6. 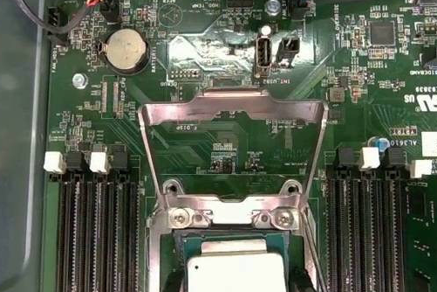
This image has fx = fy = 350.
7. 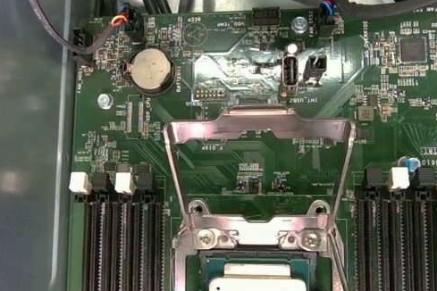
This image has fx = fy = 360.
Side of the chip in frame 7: right.
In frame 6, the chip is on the right.
